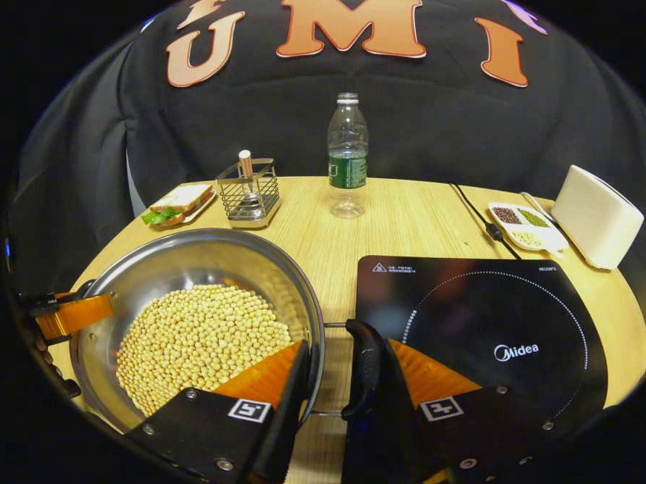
the sandwich distance from viewpoint - 0.375 m
distance from the cooktop located at x=479, y=334 to the table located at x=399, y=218 - 0.285 m
the bottle grasp width - 0.059 m
